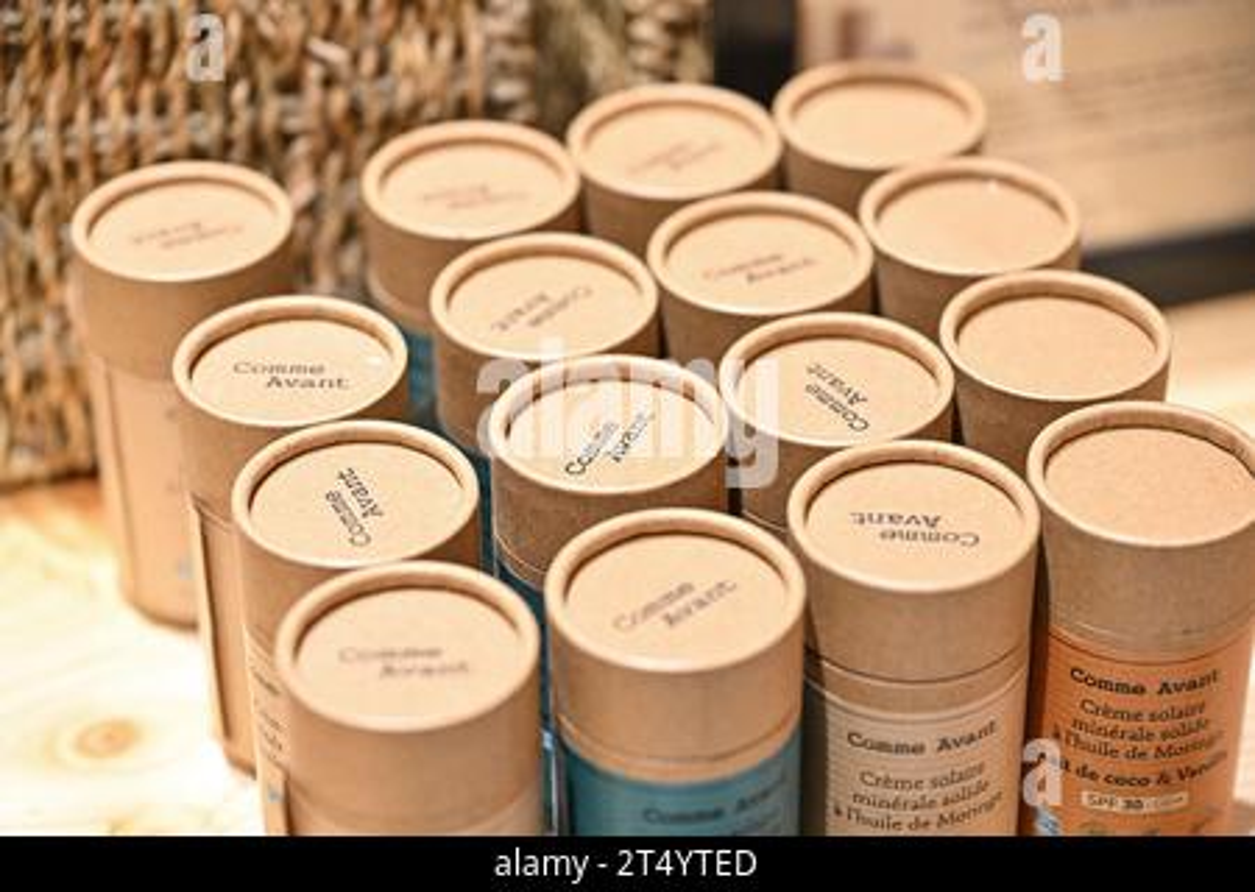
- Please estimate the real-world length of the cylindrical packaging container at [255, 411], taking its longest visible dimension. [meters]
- roughly 0.082 m
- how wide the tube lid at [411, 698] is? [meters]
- roughly 0.043 m
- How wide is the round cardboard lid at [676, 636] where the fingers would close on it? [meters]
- roughly 0.042 m
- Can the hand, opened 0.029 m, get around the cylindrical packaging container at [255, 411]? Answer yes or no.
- no
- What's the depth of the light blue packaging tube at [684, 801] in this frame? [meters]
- roughly 0.617 m
